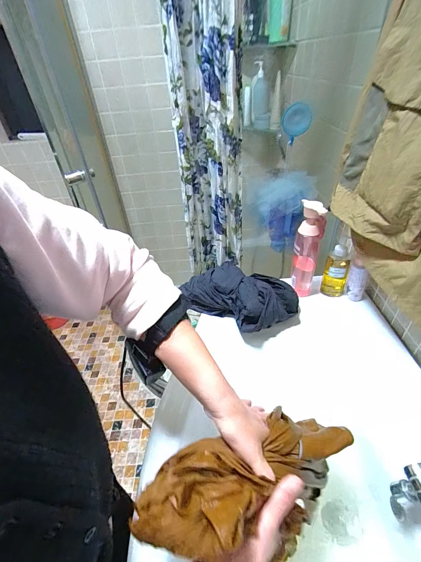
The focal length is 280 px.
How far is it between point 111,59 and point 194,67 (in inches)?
49.92

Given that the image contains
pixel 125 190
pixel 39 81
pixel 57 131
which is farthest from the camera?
pixel 125 190

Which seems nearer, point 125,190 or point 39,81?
point 39,81

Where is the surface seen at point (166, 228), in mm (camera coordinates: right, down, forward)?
(-316, -378, 1998)

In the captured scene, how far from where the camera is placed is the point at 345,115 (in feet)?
2.780

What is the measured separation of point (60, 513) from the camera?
235 millimetres

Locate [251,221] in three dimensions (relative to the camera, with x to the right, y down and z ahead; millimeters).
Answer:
(149, -217, 1009)

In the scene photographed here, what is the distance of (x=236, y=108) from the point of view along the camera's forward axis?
57.2 cm

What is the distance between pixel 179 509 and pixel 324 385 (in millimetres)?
463

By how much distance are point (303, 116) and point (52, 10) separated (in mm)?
1046

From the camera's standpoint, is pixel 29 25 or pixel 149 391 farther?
pixel 149 391

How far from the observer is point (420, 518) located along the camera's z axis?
1.241ft

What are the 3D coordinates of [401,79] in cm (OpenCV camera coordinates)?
(28.8, -30.5, 41.8)

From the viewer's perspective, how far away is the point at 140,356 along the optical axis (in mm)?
374

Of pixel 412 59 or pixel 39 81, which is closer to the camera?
pixel 412 59

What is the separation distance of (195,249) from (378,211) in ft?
1.482

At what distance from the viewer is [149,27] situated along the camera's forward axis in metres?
1.302

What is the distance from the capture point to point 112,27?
1373 mm

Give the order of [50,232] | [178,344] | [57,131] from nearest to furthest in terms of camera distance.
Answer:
[50,232], [178,344], [57,131]

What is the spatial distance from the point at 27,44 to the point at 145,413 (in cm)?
151.5

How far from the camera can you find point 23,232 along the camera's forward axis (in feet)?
0.720

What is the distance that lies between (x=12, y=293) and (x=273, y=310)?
1.618ft

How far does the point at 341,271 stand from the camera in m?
0.669
